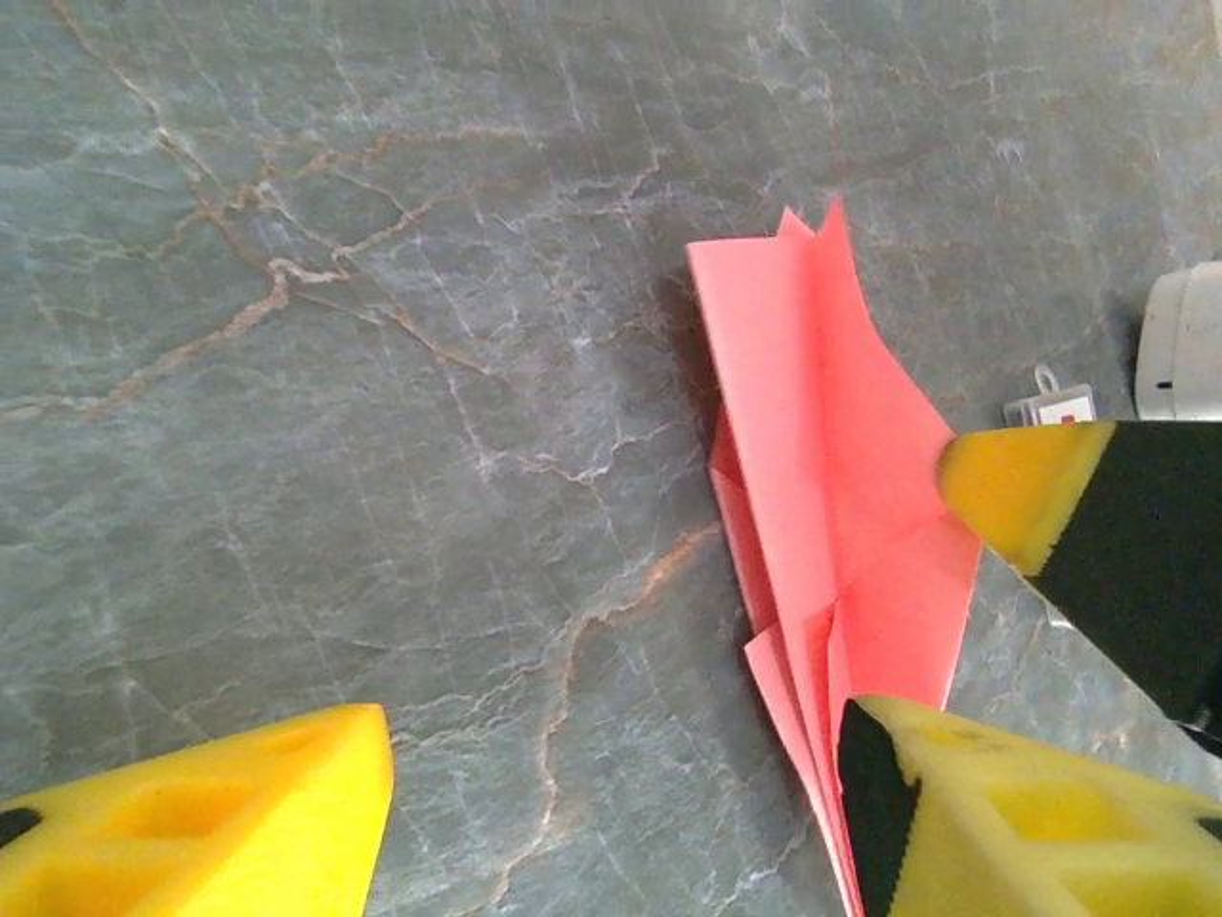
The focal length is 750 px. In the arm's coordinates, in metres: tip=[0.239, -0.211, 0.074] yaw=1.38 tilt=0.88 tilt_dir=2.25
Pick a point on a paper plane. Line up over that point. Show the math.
Paper plane: pixel (820, 553)
Going straight down, the gripper lands at: (411, 690)
Gap right in the image: about 0.110 m
Gap up in the image: about 0.027 m
Image right, in the arm's axes = (cos(yaw), sin(yaw)) = (cos(1.38), sin(1.38)) = (0.190, 0.982)
Image up, in the arm's axes = (-sin(yaw), cos(yaw)) = (-0.982, 0.190)
Move = gap right * image right + gap up * image up = 0.110 * (0.190, 0.982) + 0.027 * (-0.982, 0.190) = (-0.006, 0.113) m
New position = tip + move = (0.239, -0.211) + (-0.006, 0.113) = (0.233, -0.098) m
Distance to move = sqrt((-0.006)^2 + 0.113^2) = 0.113 m
Lined up before the move (within 0.02 m)? 0.113 >= 0.02, so no
